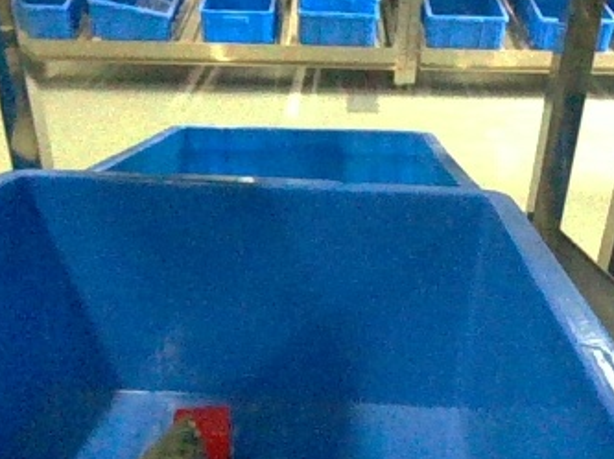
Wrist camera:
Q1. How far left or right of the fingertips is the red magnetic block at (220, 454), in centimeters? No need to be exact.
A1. Probably 9 cm to the left.

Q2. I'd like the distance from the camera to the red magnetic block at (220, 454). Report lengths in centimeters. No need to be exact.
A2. I'd say 46 cm.

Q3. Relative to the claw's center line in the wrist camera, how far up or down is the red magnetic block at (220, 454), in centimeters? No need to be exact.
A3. 25 cm down relative to the gripper axis.

